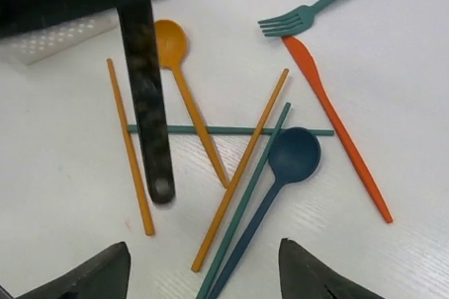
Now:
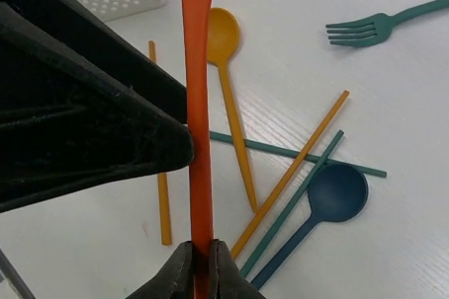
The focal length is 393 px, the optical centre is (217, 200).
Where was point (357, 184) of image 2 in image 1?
[310, 143]
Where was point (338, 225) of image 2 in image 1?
[300, 184]
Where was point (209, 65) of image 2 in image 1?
[163, 70]
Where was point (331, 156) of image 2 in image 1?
[284, 126]
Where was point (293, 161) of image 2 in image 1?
[251, 137]
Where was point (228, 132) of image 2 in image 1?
[191, 123]
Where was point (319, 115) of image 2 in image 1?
[267, 95]
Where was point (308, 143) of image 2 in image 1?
[261, 119]
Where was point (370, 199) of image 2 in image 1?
[323, 155]
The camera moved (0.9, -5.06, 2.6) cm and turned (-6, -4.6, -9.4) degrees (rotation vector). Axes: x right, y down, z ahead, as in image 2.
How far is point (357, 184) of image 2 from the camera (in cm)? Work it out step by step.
Same point in image 1: (310, 143)
Lens distortion: small
Corrected for the turn = (310, 143) rotated by (6, 4.6, 9.4) degrees = (358, 118)
Parallax in y = 118 - 184 = -66 px
Pixels from centre = 118 - 200 = -82 px
Depth = (focal length · move down - pixels from centre · move ahead) / parallax = (393 · (-5.06) - (-82) · 2.6) / (-66) = (-1988.58 - (-213.2)) / (-66) = -1775.38 / (-66) = 26.9 cm
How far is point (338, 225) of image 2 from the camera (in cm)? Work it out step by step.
Same point in image 1: (300, 184)
Lens distortion: small
Corrected for the turn = (300, 184) rotated by (6, 4.6, 9.4) degrees = (339, 159)
Parallax in y = 159 - 225 = -66 px
Pixels from centre = 159 - 200 = -41 px
Depth = (focal length · move down - pixels from centre · move ahead) / parallax = (393 · (-5.06) - (-41) · 2.6) / (-66) = (-1988.58 - (-106.6)) / (-66) = -1881.98 / (-66) = 28.5 cm
